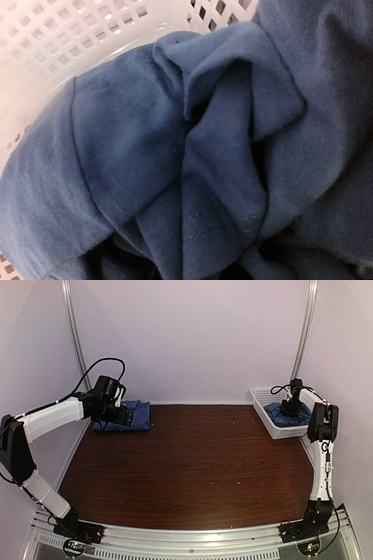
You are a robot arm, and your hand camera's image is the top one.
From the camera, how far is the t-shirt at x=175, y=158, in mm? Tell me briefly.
88 mm or so.
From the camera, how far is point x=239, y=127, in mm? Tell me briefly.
69 mm or so.
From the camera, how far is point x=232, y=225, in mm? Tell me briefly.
71 mm or so.
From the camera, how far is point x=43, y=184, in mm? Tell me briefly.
83 mm or so.
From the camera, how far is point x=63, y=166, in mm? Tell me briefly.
85 mm or so.
